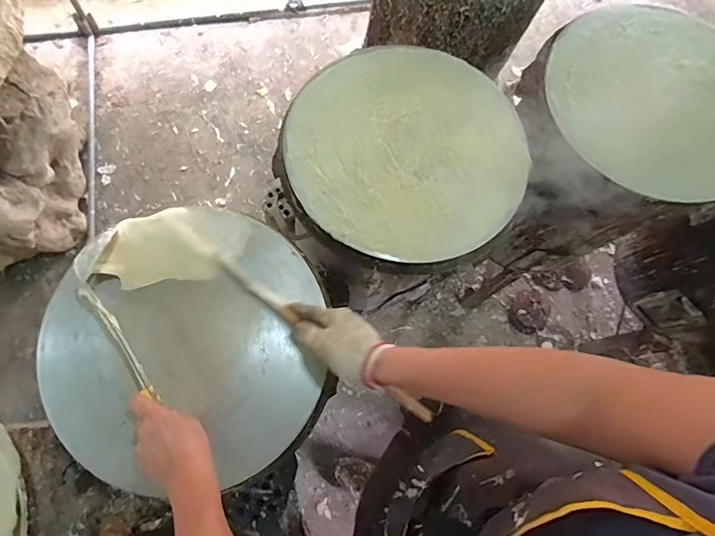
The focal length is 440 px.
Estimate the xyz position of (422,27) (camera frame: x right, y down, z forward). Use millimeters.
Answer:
(134, -512, 958)

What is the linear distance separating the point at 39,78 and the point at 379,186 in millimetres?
1089

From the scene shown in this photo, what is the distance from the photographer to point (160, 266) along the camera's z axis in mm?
600

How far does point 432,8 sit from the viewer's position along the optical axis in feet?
2.985

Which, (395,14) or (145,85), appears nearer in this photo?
(395,14)

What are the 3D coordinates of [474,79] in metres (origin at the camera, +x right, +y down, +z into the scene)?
(0.192, -0.317, 0.767)

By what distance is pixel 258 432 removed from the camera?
0.578 meters

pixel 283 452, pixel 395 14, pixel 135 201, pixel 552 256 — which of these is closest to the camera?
pixel 283 452

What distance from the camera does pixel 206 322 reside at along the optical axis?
1.961ft

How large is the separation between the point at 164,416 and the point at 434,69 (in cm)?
67.2

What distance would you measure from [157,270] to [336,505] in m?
1.042

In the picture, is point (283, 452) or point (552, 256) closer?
point (283, 452)

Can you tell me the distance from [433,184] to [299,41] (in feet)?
4.657

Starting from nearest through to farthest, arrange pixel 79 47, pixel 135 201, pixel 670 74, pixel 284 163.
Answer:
pixel 284 163 → pixel 670 74 → pixel 135 201 → pixel 79 47

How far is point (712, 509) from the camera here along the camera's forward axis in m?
0.250

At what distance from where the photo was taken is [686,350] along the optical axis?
1.574m

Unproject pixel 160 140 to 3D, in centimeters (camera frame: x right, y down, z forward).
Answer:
(-73.5, -47.6, 157.1)

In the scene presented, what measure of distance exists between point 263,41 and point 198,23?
0.286 metres

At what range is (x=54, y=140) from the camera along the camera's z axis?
138.1cm

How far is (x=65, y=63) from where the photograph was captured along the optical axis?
5.346 ft

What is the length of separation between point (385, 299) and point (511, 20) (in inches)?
24.79

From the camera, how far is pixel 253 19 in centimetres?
178.3

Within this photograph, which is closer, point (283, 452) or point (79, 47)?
point (283, 452)
